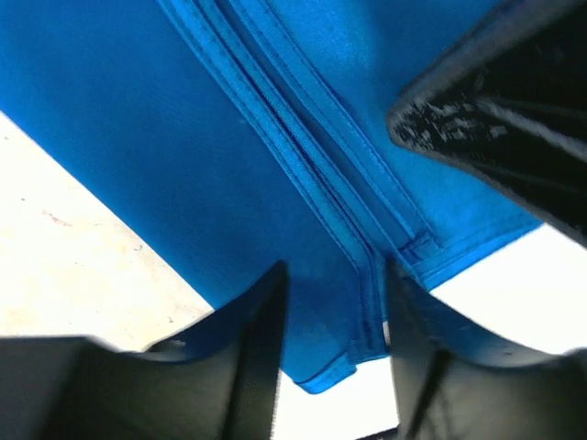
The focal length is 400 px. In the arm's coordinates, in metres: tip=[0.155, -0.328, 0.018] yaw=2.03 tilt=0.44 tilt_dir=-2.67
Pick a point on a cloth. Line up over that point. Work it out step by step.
Cloth: at (204, 104)
Spot straight below the gripper: (336, 271)
Offset right in the image: about -0.041 m
Offset up in the image: about 0.062 m
Image right, in the arm's axes = (cos(yaw), sin(yaw)) = (cos(2.03), sin(2.03)) = (-0.443, 0.896)
Image up, in the arm's axes = (-sin(yaw), cos(yaw)) = (-0.896, -0.443)
Move = offset right * image right + offset up * image up = -0.041 * (-0.443, 0.896) + 0.062 * (-0.896, -0.443) = (-0.037, -0.064) m
Goal = tip + move = (0.155, -0.328) + (-0.037, -0.064) = (0.118, -0.392) m
Length of the move = sqrt((-0.037)^2 + (-0.064)^2) = 0.074 m
Lined up to begin with (within 0.02 m)? 0.074 >= 0.02, so no
